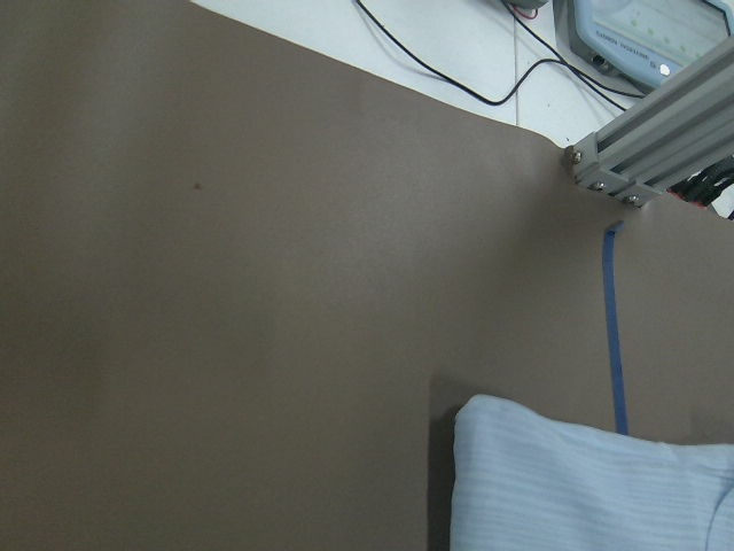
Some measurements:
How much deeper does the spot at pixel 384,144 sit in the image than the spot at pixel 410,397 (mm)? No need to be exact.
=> roughly 49 mm
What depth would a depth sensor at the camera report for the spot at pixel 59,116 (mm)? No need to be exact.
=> roughly 254 mm
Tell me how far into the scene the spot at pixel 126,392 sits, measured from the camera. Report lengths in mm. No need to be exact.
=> roughly 228 mm
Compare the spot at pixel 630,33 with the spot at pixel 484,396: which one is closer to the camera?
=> the spot at pixel 484,396
